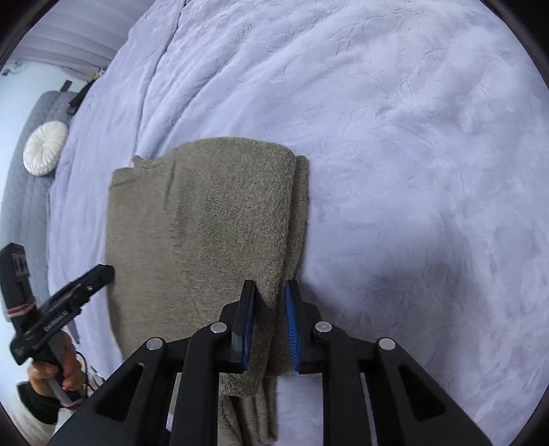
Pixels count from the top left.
Distance from camera to the spot at (118, 117) minus distance to the spot at (336, 233): what is it? I need it in centimetres. Answer in JSON.
=> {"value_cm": 19.0}
What distance is there between the spot at (118, 117) and the spot at (386, 261)? I need it in centimetres. Answer in JSON.
=> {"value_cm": 50.5}
Now find how far the spot at (326, 158) is from the spot at (346, 305). I need it in centimetres. Answer in JSON.
=> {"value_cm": 9.1}
